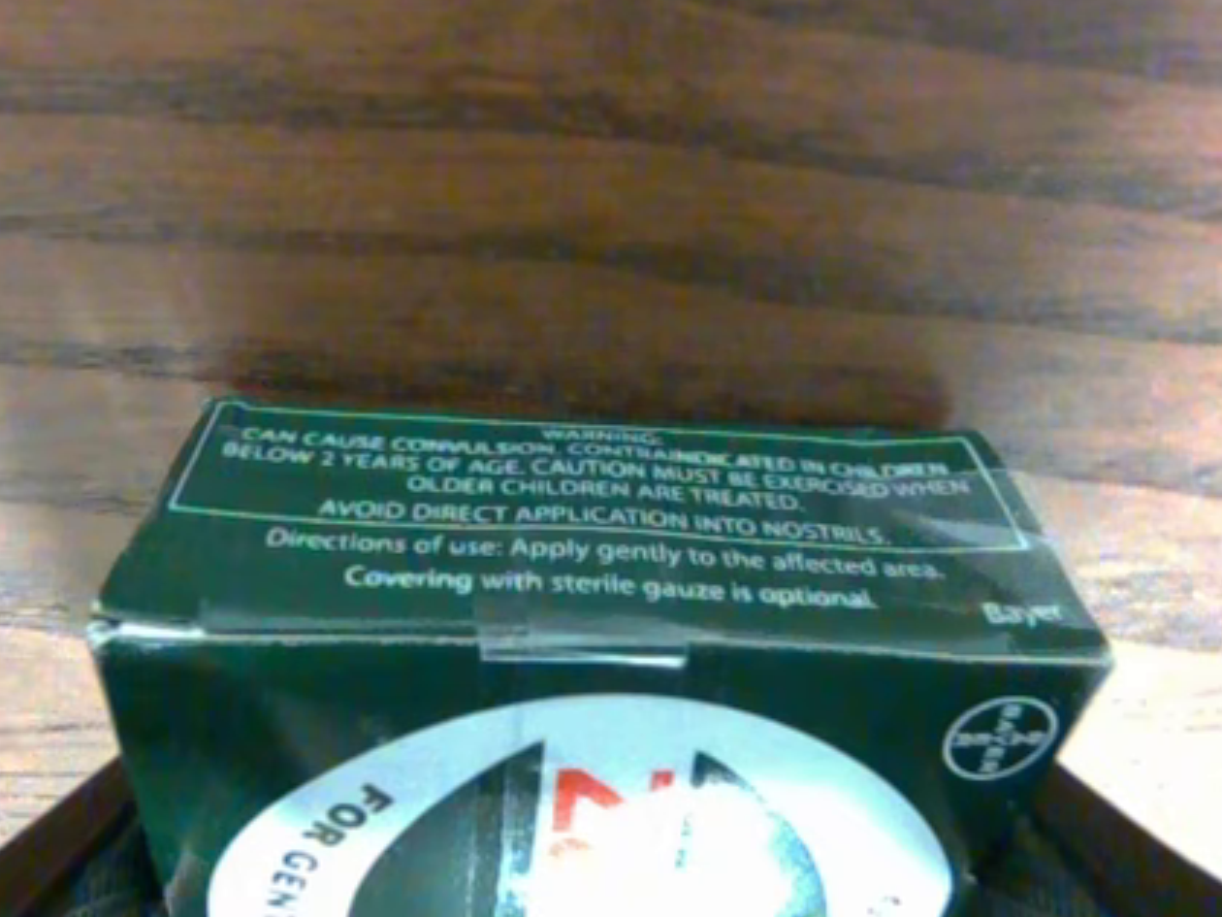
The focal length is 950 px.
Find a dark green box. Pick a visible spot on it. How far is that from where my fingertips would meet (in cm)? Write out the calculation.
Where the fingertips would meet: at (539, 732), depth ~ 9.5 cm
Dark green box: at (586, 598), depth ~ 6.0 cm
Ahead = object depth - fingertip depth = 6.0 - 9.5 = -3.5 cm
Right of the fingertips ~ 0.3 cm
Down from the fingertips ~ -2.1 cm
Straight-line distance = sqrt(ahead**2 + right**2 + down**2) = sqrt((-3.5)**2 + 0.3**2 + (-2.1)**2) = 4.1 cm
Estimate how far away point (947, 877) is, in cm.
6.9
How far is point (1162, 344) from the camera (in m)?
0.077
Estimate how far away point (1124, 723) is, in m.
0.102
